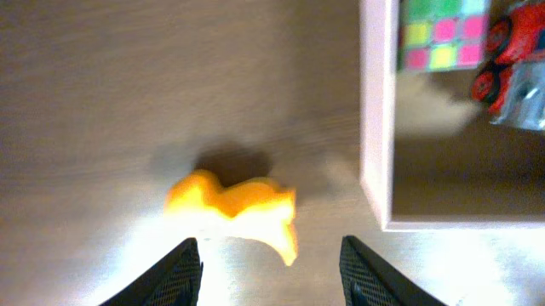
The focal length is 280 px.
Along the viewing direction, how far away is the spot at pixel (123, 286)?
a: 0.408 metres
b: 3.461 metres
c: 1.698 metres
d: 0.833 metres
a
What distance separates the spot at pixel (123, 155) from the camera?
a: 0.347 metres
b: 0.177 metres
a
What's the range from the camera to the spot at pixel (445, 282)?
a: 0.335 metres
b: 0.707 metres
a
Measure the straight-line distance from the spot at pixel (445, 282) to the spot at pixel (123, 286).
a: 0.443 metres
b: 1.509 metres
c: 0.818 metres
d: 0.240 metres
a
What depth does the camera see the spot at pixel (249, 23) at?
a: 0.081 metres
b: 0.152 metres
c: 0.285 metres
d: 0.043 metres
c
Checking: how far is the spot at pixel (238, 43) from my camera right now?
a: 0.490 metres
b: 0.292 metres
c: 0.174 metres
b
